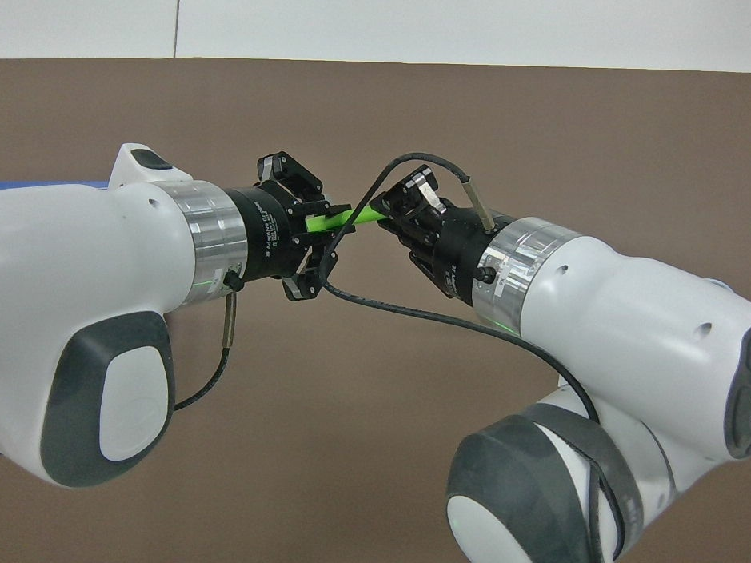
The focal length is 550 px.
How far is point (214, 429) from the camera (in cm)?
84.6
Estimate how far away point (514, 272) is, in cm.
35.3
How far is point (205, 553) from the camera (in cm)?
81.6
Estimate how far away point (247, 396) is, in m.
0.851
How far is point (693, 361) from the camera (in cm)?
26.8
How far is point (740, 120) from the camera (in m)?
0.931
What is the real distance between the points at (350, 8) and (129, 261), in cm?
78.4
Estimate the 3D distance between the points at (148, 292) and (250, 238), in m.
0.092
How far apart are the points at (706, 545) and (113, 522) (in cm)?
88.9
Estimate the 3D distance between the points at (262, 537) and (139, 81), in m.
0.764
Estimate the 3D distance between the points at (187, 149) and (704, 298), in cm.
83.2
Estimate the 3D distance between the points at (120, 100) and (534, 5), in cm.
72.8
